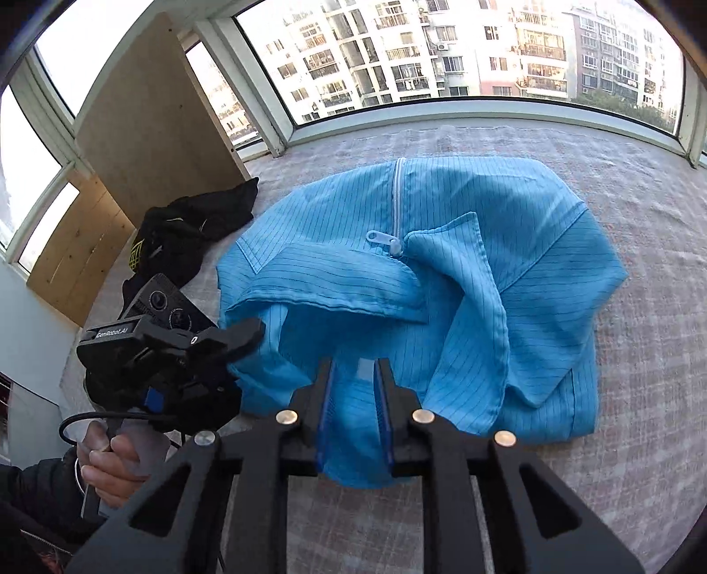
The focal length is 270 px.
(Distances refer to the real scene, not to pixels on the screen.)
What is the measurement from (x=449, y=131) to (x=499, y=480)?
462 mm

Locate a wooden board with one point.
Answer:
(146, 119)

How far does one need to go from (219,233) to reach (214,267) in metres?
0.061

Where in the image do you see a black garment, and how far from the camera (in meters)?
(190, 234), 0.387 meters

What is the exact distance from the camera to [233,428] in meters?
0.227

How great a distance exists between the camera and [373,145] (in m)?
0.410

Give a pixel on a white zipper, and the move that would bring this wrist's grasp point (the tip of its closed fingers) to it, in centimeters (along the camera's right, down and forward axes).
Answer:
(397,198), offset (3.8, -12.3, 10.4)

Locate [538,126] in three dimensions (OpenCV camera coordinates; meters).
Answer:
(0.307, -0.280, 0.313)

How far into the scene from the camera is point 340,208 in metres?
0.257

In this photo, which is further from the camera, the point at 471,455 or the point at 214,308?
the point at 214,308

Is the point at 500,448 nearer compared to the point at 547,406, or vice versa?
the point at 500,448

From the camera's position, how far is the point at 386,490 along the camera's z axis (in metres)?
0.169

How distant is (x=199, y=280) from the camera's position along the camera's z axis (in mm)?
390

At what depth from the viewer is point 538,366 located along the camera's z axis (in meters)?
0.151

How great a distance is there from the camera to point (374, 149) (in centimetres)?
40.3

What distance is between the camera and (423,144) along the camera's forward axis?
0.368 meters

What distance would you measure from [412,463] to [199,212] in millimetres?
492

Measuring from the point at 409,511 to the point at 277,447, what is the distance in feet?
0.539

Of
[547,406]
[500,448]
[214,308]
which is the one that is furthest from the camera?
[214,308]

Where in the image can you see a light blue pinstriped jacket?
(507, 247)

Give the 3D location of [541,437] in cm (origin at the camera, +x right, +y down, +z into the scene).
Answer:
(12.8, 9.9, 13.5)
